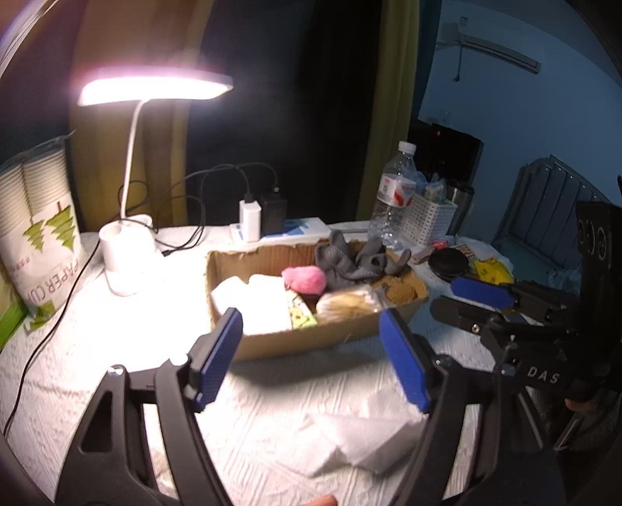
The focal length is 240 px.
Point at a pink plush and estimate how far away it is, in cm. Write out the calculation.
Location: (305, 278)
Edges: (283, 281), (326, 281)
Size in pixels = 326 − 283 = 43 px
True size ≈ 5.2 cm
Depth = focal length × true size / size in pixels = 240 × 5.2 / 43 = 29.0 cm
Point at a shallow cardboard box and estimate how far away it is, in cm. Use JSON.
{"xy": [280, 342], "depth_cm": 21.8}
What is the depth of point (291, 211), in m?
0.949
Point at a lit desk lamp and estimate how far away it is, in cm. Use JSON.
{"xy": [128, 257], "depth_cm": 28.1}
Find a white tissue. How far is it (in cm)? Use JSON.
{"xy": [361, 440], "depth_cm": 15.3}
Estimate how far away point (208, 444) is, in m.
0.147
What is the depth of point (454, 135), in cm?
144.3
